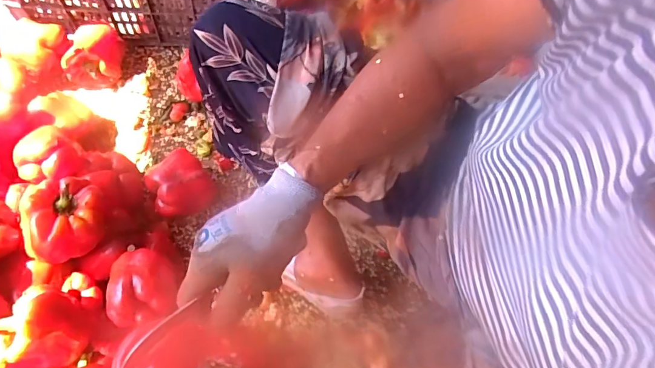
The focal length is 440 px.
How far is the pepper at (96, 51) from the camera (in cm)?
84.1
